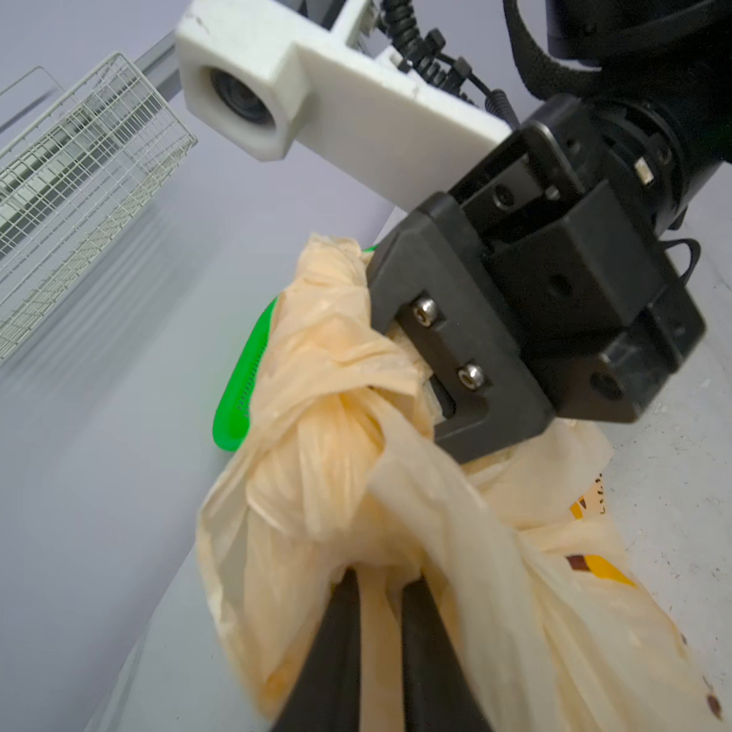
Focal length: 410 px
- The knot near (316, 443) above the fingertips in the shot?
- yes
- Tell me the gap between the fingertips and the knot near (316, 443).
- 3.9 centimeters
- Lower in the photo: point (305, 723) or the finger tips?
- point (305, 723)
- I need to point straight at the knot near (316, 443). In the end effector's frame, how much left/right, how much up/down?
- left 1.3 centimeters, then up 3.7 centimeters
